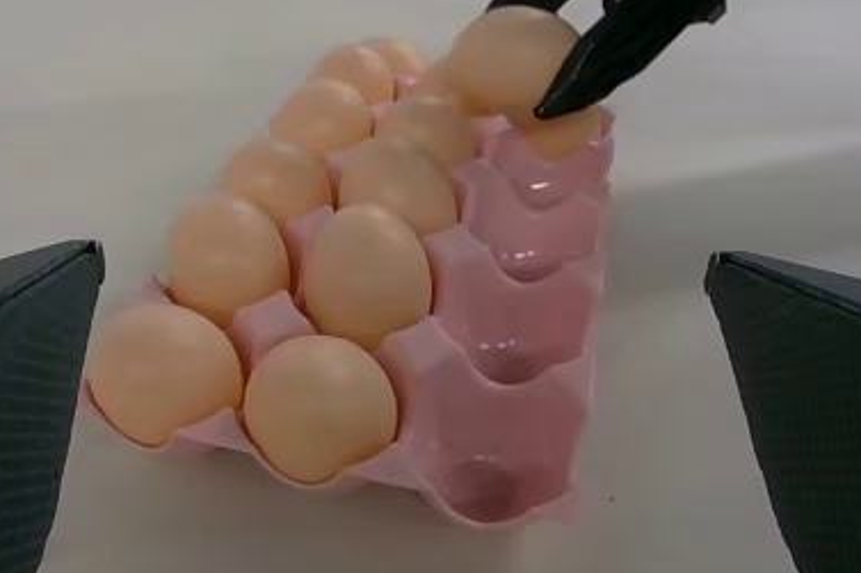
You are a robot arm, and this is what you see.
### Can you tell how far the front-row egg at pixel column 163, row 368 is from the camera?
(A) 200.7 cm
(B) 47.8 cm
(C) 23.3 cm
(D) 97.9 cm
(C)

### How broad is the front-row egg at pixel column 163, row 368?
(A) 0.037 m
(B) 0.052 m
(A)

